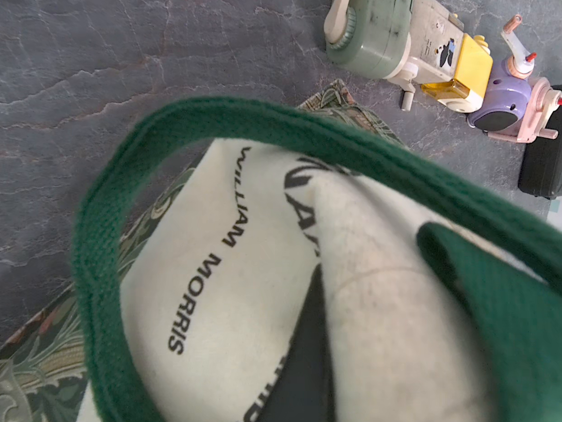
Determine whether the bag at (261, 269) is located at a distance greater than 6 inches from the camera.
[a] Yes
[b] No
b
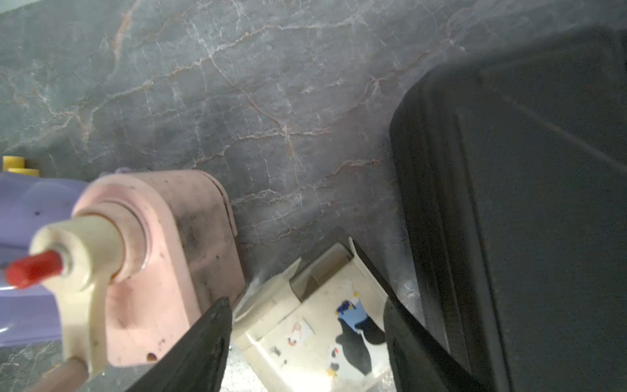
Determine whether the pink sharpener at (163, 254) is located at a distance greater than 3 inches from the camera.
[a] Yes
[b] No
a
